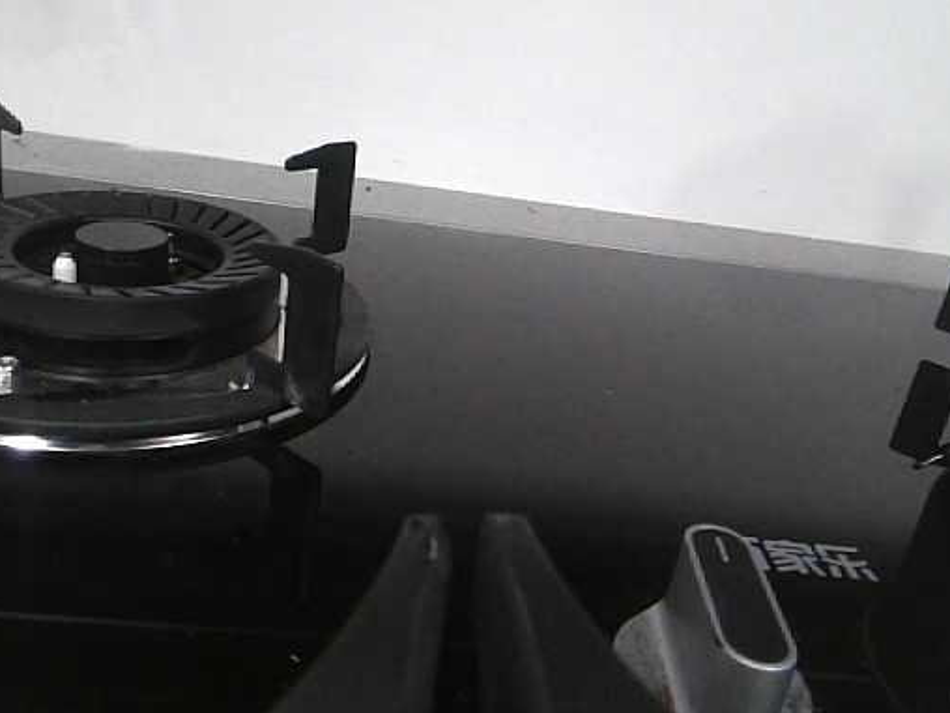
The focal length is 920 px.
Question: In which lateral direction, left or right, does the silver knob at <711, 648> sit relative to the gripper?
Answer: Right.

Question: In the gripper's own coordinates, how far up or down is the silver knob at <711, 648> from its approach axis?
Answer: 4.9 cm down.

Question: Distance from the jaw tips to the silver knob at <711, 648> along the approach axis?
Answer: 4.6 cm.

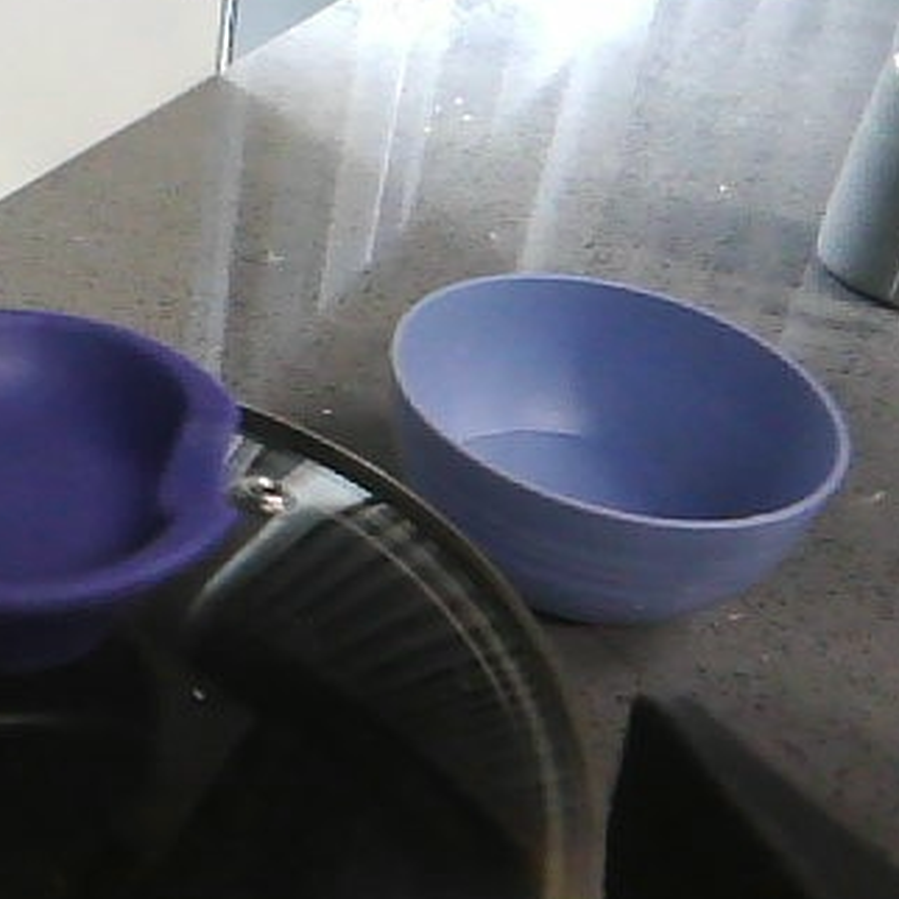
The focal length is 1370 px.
Question: In which lateral direction, left or right, does the blue bowl at <615, 442> sit relative to the gripper?
Answer: Right.

Question: Distance from the jaw tips to the blue bowl at <615, 442> along the approach axis?
Answer: 38.0 cm.

